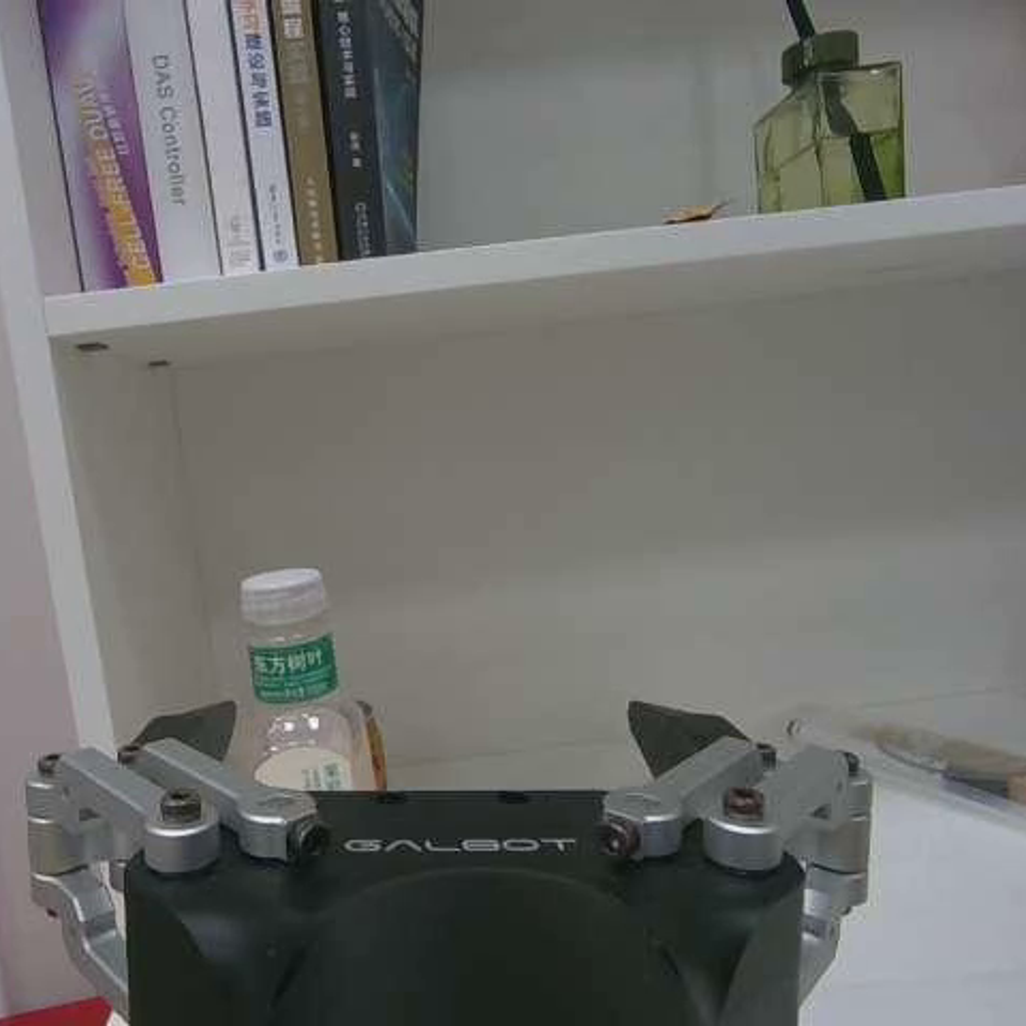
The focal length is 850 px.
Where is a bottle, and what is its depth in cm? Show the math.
Location: (830, 144)
Edges: (758, 124), (903, 116)
Span in pixels = √((903 − 758)² + (124 − 116)²) = 145 px
True span ≈ 8.5 cm
Distance from the camera = focal length × true span / span in pixels = 850 × 8.5 / 145 = 49.8 cm
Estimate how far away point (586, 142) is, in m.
0.614
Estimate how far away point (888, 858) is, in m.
0.469
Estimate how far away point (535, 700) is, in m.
0.666
